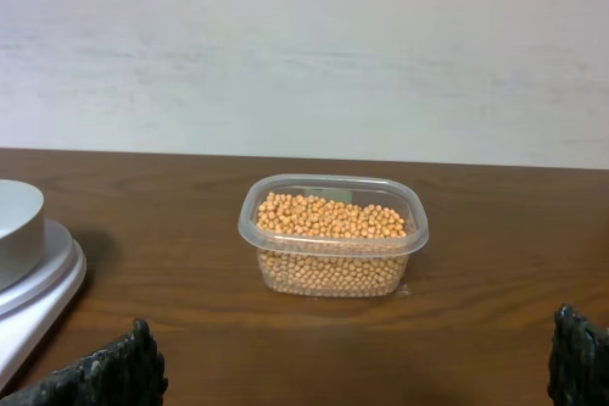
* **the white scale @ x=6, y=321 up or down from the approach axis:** down
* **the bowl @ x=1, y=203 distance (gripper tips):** 0.365 m
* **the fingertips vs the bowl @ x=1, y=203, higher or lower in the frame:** lower
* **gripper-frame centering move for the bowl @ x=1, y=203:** left by 0.284 m and down by 0.051 m
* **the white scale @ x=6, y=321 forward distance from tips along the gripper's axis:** 0.145 m
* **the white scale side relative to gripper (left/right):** left
